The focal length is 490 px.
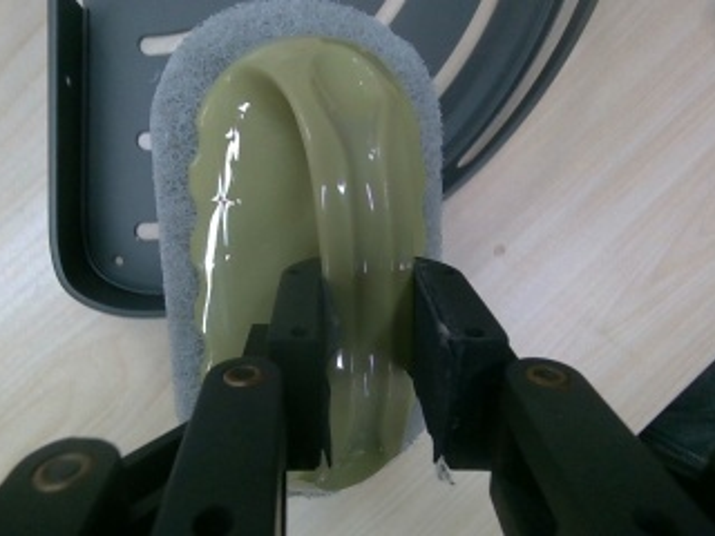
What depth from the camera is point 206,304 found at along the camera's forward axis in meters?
0.127

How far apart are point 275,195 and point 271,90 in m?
0.023

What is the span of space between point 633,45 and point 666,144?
56 millimetres

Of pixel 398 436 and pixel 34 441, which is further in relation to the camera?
pixel 34 441

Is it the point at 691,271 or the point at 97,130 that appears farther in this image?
the point at 691,271

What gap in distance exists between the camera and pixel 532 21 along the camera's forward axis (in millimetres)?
243

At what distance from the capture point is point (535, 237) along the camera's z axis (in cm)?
26.6

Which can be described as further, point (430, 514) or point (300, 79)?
point (430, 514)

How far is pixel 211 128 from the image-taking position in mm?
112

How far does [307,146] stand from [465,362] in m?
0.051

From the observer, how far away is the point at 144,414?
0.746ft

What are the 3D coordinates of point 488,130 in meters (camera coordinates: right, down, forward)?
(0.063, -0.067, 0.242)

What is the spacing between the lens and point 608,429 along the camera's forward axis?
0.207 ft

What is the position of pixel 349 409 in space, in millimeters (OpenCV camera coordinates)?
(-2, 31, 107)

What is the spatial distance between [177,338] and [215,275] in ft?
0.116

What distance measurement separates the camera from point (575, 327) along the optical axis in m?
0.281

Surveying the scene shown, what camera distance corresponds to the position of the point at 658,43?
0.266 metres

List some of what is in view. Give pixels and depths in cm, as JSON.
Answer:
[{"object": "scrubber", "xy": [296, 188], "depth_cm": 11.2}]
